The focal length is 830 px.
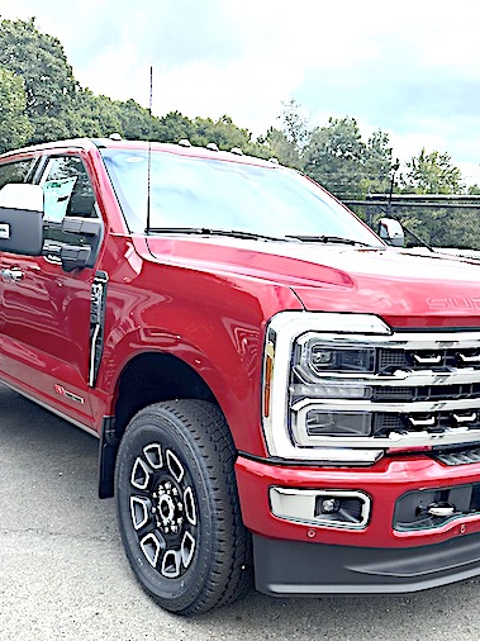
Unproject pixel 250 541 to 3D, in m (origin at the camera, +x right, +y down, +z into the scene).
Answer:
(0.04, 0.84, 3.12)

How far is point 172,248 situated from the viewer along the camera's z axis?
366 cm

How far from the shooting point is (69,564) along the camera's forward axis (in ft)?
12.7

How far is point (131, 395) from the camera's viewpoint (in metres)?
3.82

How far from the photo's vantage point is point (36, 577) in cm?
371

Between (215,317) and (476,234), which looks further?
(476,234)

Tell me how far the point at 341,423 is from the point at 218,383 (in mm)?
500

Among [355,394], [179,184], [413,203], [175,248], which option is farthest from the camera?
[413,203]

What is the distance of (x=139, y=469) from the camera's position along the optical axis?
358cm

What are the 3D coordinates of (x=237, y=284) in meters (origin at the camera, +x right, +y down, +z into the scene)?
(-0.01, -0.13, 3.06)

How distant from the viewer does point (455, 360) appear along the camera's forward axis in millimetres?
2950

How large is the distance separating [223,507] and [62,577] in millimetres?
1113

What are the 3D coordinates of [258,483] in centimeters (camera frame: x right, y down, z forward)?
(7, 56, 285)

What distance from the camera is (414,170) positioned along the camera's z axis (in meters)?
62.5

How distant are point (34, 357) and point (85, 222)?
3.33ft

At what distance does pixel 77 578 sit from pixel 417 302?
6.59 ft

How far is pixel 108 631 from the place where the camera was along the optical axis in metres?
3.23

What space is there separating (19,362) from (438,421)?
9.32 feet

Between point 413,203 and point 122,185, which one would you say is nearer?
point 122,185

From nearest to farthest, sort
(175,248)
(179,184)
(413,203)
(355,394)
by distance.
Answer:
(355,394) → (175,248) → (179,184) → (413,203)

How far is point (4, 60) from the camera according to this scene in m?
81.8

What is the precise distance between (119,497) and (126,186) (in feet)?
5.12

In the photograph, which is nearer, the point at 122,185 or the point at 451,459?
the point at 451,459
